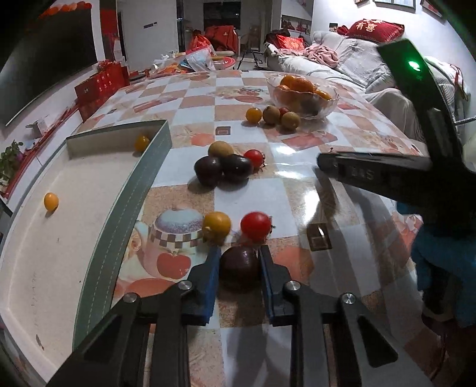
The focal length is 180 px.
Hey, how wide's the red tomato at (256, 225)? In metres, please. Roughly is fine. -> 0.02 metres
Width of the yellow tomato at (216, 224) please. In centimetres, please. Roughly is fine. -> 2 centimetres
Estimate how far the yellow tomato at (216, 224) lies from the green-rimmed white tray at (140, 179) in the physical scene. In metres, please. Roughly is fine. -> 0.08 metres
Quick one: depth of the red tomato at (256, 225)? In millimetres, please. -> 125 millimetres
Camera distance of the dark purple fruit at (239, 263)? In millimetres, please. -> 105 millimetres
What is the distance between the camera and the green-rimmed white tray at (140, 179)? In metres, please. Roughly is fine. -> 0.14 metres
